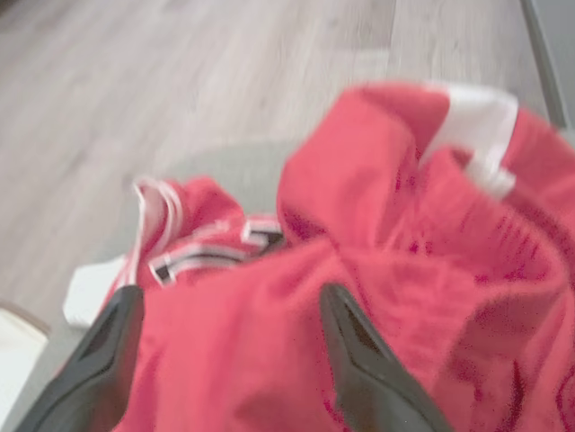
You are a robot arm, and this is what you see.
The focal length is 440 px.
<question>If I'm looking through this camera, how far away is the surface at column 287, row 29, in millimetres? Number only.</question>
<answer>1245</answer>
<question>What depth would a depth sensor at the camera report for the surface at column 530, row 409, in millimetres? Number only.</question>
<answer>143</answer>
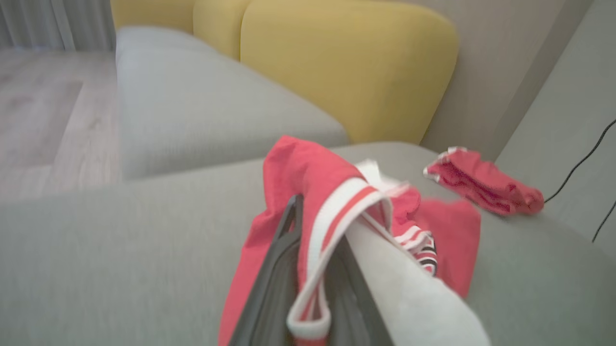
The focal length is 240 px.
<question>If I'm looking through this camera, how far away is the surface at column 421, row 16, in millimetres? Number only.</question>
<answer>595</answer>
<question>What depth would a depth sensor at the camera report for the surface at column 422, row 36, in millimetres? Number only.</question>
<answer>600</answer>
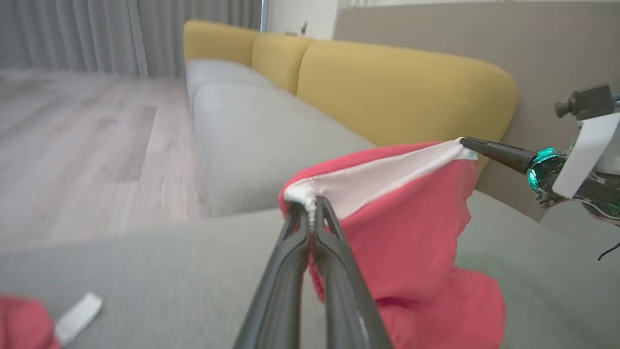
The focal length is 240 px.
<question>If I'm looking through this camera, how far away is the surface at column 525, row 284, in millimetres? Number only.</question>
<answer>330</answer>
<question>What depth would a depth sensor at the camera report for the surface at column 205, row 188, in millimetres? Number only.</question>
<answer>1072</answer>
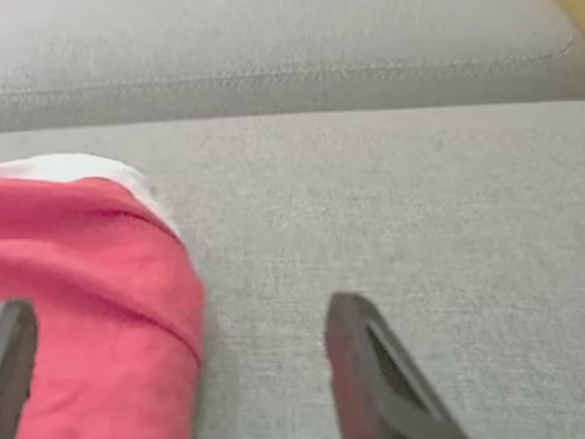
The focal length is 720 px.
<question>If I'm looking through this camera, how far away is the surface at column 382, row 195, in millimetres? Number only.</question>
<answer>314</answer>
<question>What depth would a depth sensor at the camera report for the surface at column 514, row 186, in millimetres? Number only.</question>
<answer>322</answer>
